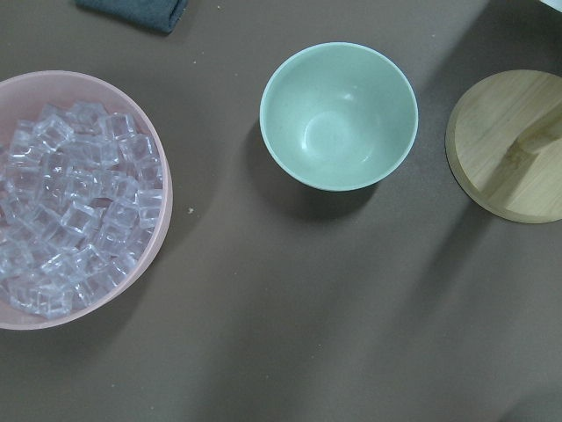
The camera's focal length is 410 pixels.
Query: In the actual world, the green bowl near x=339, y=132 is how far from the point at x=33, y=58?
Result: 338 mm.
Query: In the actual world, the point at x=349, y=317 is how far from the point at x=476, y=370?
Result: 118 mm.
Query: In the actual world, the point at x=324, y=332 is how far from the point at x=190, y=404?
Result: 135 mm.
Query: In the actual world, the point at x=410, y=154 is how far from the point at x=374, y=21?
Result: 149 mm.
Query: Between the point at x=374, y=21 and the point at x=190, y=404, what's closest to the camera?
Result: The point at x=190, y=404.
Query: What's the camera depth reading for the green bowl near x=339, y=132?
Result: 396 mm.
